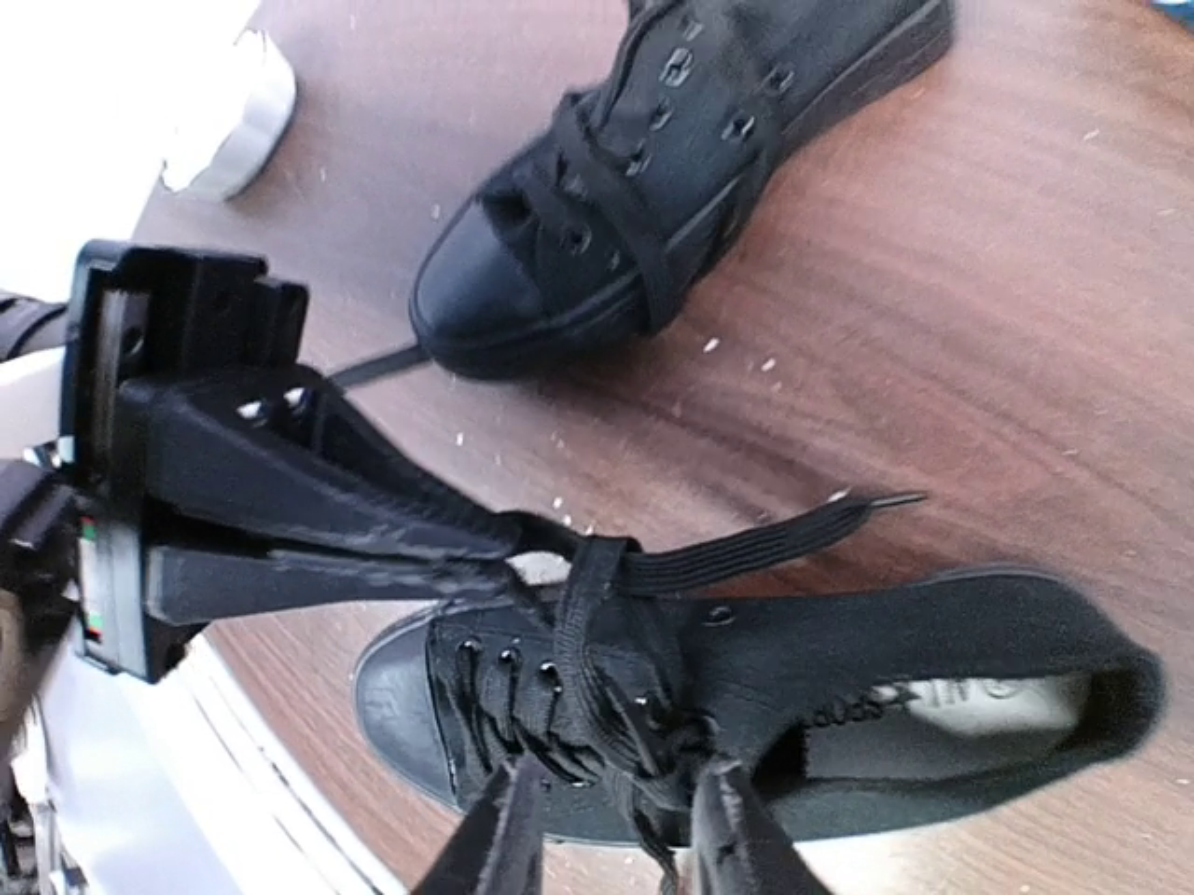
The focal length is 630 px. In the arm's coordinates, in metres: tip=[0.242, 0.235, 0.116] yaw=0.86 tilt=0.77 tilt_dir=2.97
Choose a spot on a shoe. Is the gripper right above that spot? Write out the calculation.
Shoe: at (579, 250)
Going straight down, the gripper lands at: (692, 734)
Offset right in the picture ≈ -0.040 m
Offset up in the picture ≈ 0.133 m
Picture right, in the arm's axes = (cos(yaw), sin(yaw)) = (cos(0.86), sin(0.86)) = (0.652, 0.758)
Picture up, in the arm's axes = (-sin(yaw), cos(yaw)) = (-0.758, 0.652)
Move = offset right · picture right + offset up · picture up = -0.040 · (0.652, 0.758) + 0.133 · (-0.758, 0.652) = (-0.127, 0.056) m
Target = tip + move = (0.242, 0.235) + (-0.127, 0.056) = (0.115, 0.291) m
Distance to move = √((-0.127)² + 0.056²) = 0.139 m
Lined up (within 0.02 m)? 0.139 ≥ 0.02, so no
